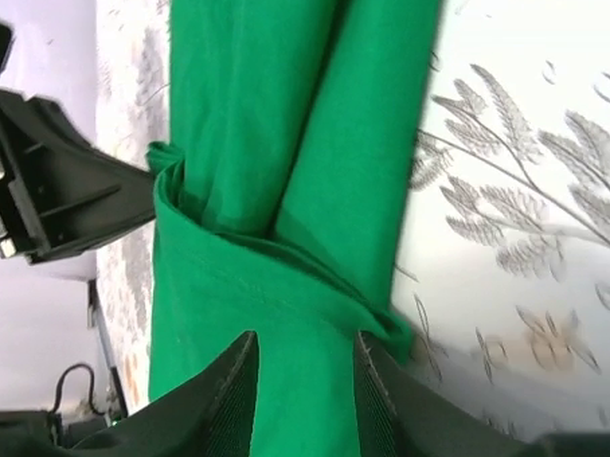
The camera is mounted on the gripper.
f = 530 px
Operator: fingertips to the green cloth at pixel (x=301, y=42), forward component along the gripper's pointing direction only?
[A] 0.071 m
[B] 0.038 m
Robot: A
